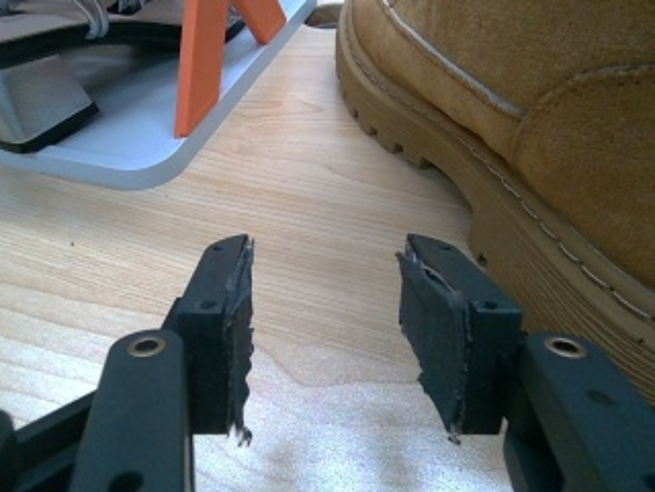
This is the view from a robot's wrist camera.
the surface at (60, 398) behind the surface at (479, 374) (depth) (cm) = 6.4
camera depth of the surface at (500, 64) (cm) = 12.7
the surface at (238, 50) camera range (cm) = 28.6
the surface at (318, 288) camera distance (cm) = 17.0
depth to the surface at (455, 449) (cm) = 13.1
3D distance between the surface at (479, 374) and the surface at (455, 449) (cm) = 6.6
